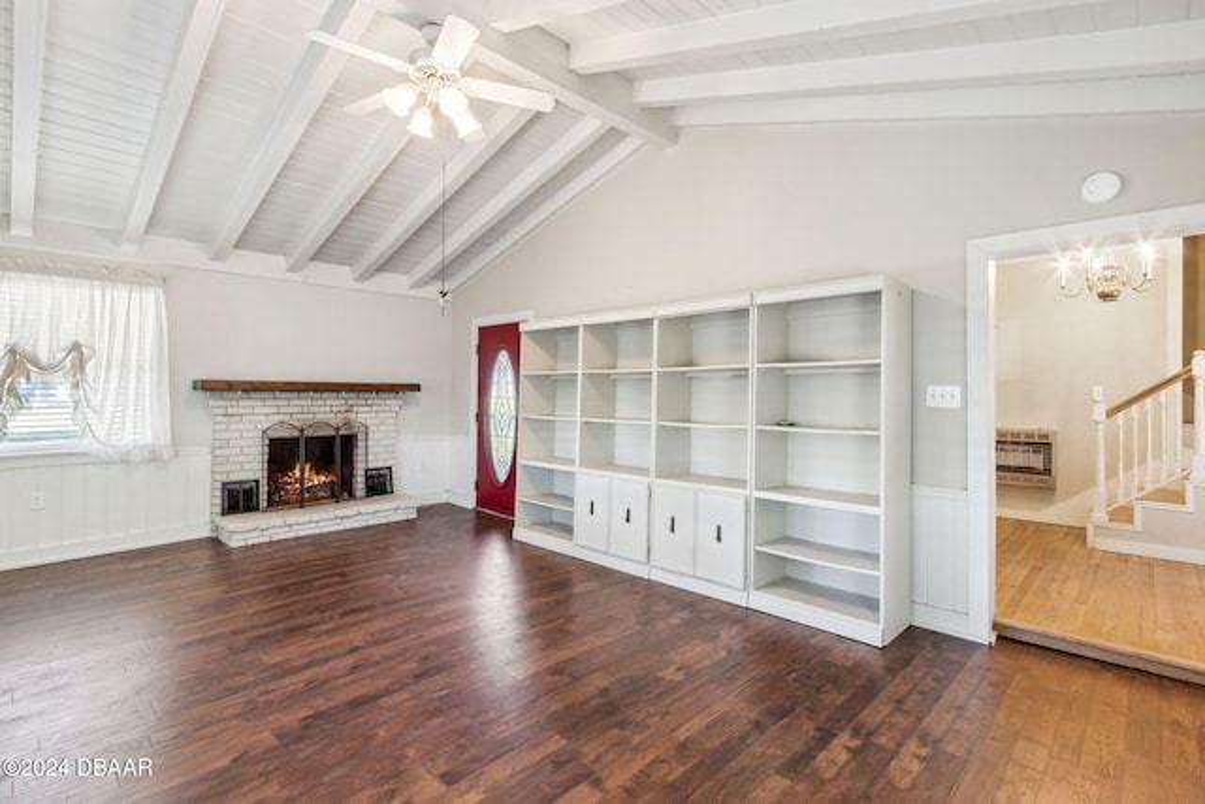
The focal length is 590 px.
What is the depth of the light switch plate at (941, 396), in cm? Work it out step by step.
Endpoints: (925, 396), (962, 397)
Actual size ≈ 21.5 cm
Apparent size = √((962 - 925)² + (397 - 396)²) = 37 px
Distance = focal length × actual size / apparent size = 590 × 21.5 / 37 = 342.8 cm
